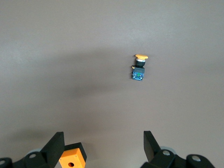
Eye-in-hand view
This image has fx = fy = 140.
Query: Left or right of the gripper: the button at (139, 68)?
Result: Right, judging by the image.
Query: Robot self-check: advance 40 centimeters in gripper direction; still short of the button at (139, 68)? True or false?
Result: False.
